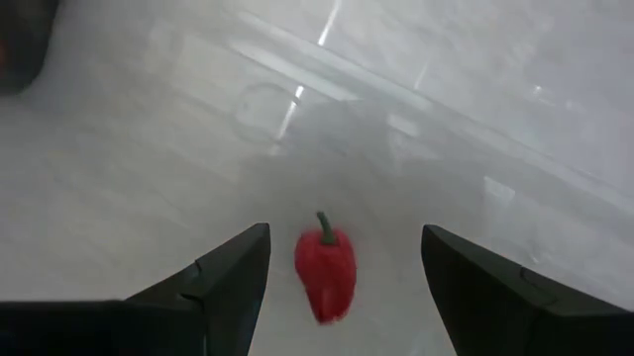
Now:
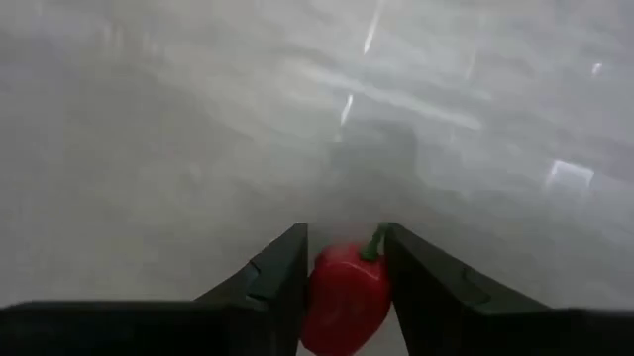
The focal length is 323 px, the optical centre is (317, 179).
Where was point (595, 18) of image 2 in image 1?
[42, 246]
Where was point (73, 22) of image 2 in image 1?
out of view
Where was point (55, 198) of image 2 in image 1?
out of view
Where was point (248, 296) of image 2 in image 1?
on the gripper
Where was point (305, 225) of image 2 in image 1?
on the gripper
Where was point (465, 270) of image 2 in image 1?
on the gripper
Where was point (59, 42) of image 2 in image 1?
out of view
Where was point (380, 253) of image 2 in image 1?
on the gripper
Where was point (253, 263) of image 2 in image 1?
on the gripper
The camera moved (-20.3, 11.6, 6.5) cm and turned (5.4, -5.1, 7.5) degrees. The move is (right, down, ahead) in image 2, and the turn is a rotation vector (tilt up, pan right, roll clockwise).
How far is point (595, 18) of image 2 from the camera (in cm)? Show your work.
Match in image 1: (42, 246)
Lens distortion: small
With the camera's turn undone = (42, 246) rotated by (-5.4, 5.1, -7.5) degrees = (94, 305)
Parallax in x = 94 - 595 = -501 px
Pixels from centre = 94 - 317 = -223 px
Depth = (focal length * move right - pixels from centre * move ahead) / parallax = (323 * (-20.3) - (-223) * 6.5) / (-501) = (-6556.9 - (-1449.5)) / (-501) = -5107.4 / (-501) = 10.2 cm
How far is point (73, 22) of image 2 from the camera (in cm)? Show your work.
Match in image 1: out of view, so can't triangulate
Depth ≈ 12.6 cm
